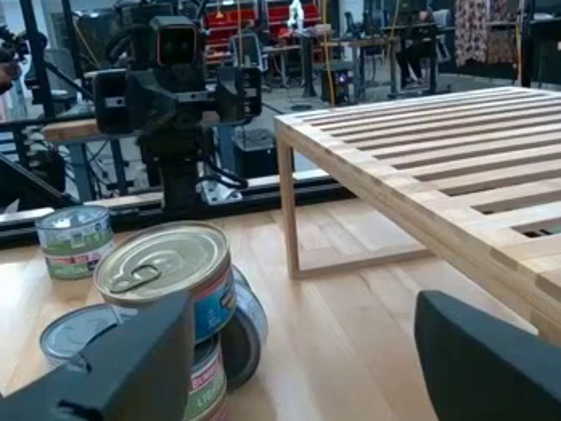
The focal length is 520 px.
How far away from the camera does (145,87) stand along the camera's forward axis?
21.31 inches

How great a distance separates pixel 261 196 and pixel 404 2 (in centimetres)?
420.4

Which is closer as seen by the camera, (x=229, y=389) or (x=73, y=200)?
(x=229, y=389)

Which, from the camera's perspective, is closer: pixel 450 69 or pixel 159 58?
pixel 159 58

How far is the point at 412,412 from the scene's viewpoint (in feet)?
1.148

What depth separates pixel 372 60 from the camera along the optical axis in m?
4.693

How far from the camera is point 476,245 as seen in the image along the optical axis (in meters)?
0.195

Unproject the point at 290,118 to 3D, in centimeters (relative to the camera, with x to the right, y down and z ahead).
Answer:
(0.8, -8.6, 50.3)

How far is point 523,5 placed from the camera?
3566 mm

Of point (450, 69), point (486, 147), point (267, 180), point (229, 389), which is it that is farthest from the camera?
point (450, 69)

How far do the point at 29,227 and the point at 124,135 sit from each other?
0.284m

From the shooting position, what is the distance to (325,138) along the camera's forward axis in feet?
1.304

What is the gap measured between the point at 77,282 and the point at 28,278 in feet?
0.244

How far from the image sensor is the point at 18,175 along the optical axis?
26.91 inches

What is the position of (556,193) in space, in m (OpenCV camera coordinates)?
(0.120, -0.007, 0.236)

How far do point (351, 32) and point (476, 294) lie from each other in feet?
14.691

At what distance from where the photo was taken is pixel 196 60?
23.54 inches

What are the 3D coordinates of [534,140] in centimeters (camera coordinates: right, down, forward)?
(14.9, -4.1, 32.2)

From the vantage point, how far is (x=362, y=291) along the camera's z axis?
1.679ft

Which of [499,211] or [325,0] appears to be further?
[325,0]

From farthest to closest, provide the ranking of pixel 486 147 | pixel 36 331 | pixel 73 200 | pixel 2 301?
1. pixel 73 200
2. pixel 2 301
3. pixel 36 331
4. pixel 486 147

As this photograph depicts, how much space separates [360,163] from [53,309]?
38.0 centimetres

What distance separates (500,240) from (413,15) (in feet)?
15.581
